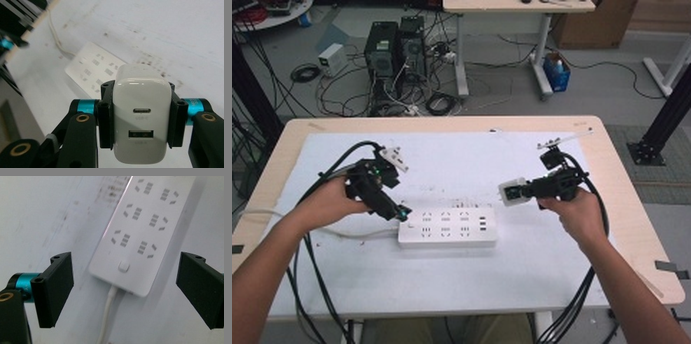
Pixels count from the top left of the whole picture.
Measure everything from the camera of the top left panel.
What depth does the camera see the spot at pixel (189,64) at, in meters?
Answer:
The camera is 0.24 m from the spot at pixel (189,64).
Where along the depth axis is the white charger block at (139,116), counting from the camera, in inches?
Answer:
3 in from the camera.
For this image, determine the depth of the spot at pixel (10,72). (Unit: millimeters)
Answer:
It's about 500 mm away.
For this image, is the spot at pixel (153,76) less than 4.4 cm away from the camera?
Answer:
No.
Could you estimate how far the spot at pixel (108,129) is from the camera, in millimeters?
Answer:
That's 81 mm.
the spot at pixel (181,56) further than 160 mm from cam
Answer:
Yes.
